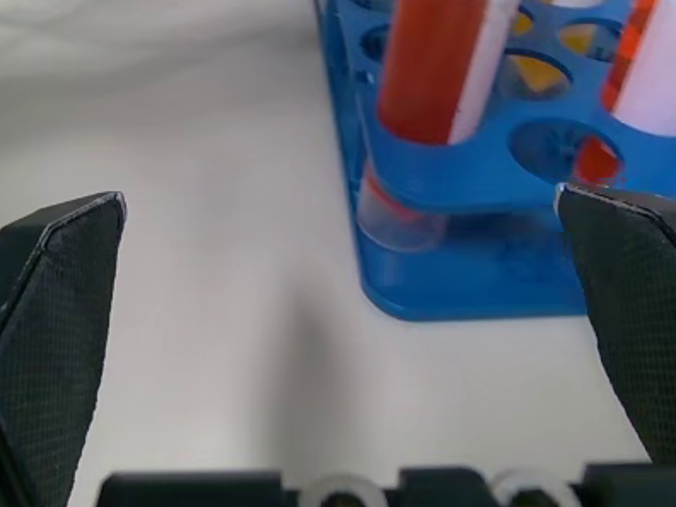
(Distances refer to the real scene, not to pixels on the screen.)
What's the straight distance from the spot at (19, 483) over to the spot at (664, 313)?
It comes to 71 mm.

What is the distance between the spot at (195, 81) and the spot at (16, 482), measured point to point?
Somewhere around 214 mm.

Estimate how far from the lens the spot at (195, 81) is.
Approximately 258 mm.

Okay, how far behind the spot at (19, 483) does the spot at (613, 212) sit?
23 mm behind.

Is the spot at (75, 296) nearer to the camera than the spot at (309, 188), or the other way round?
The spot at (75, 296), it seems.

